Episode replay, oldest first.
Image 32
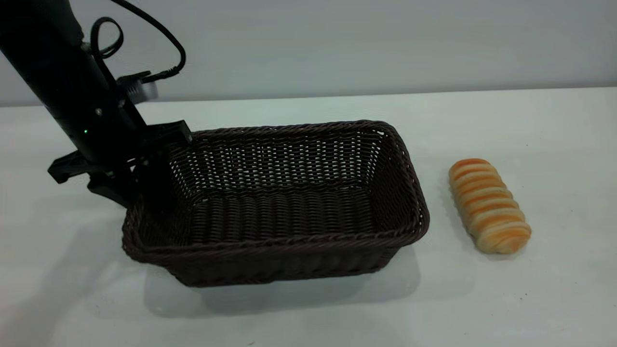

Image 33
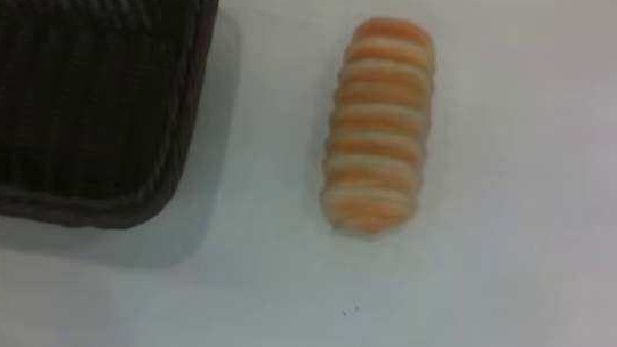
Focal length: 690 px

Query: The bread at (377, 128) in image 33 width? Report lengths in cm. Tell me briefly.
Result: 6.3 centimetres or so.
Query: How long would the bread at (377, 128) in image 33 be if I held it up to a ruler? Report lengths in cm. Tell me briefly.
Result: 14.4 centimetres, roughly.
